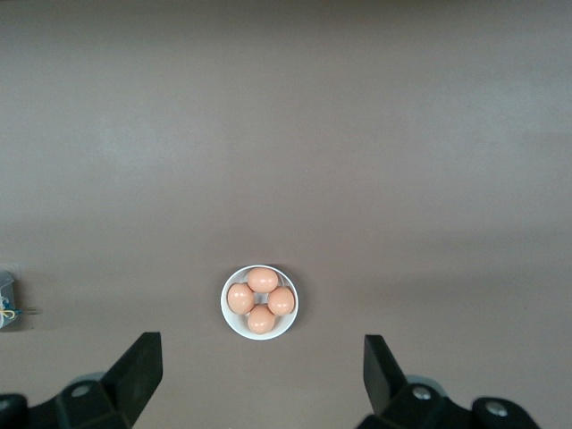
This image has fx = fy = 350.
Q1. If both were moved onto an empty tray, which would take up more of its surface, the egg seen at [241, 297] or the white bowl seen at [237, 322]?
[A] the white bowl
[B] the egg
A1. A

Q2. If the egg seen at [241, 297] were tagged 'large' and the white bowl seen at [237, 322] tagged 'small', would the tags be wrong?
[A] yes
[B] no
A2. A

